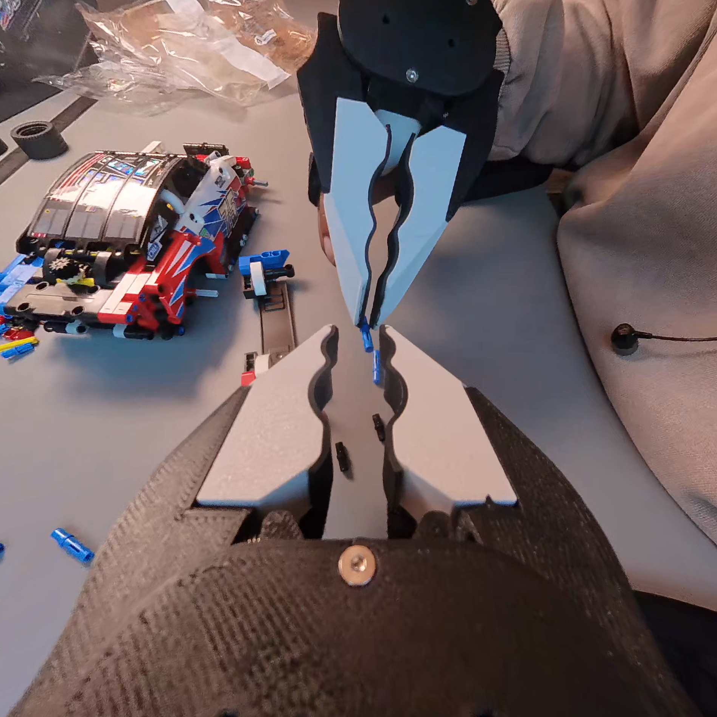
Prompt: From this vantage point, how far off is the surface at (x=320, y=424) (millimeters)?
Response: 82 mm.

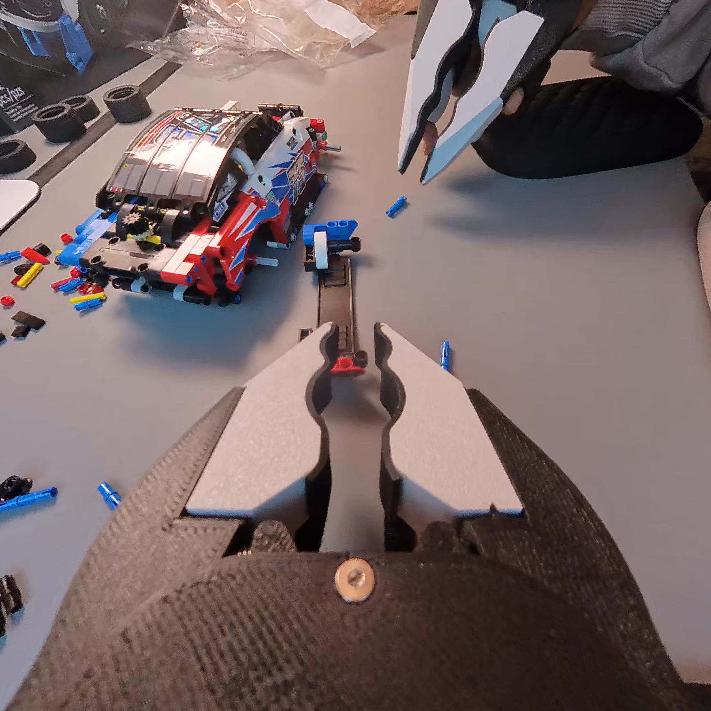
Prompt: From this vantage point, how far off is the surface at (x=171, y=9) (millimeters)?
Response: 503 mm.

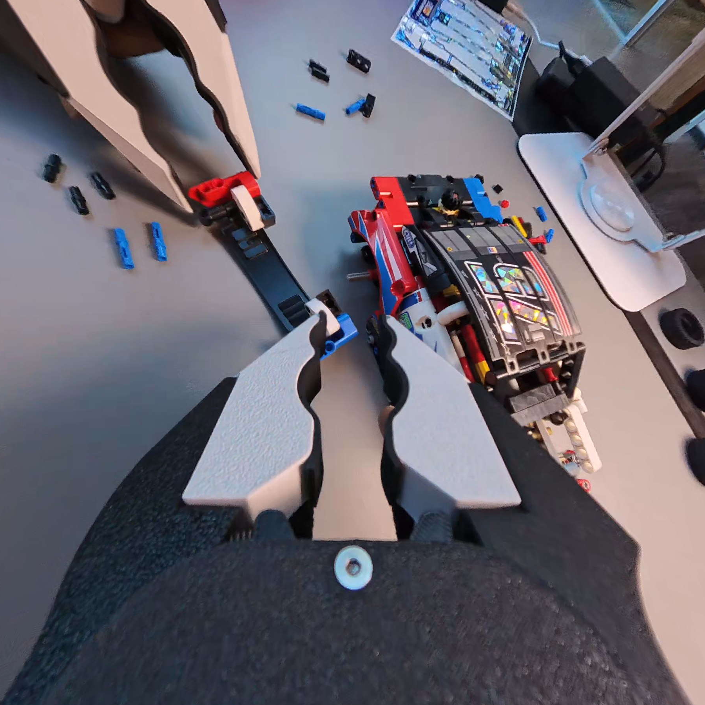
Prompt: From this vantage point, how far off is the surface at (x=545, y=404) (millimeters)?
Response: 177 mm.

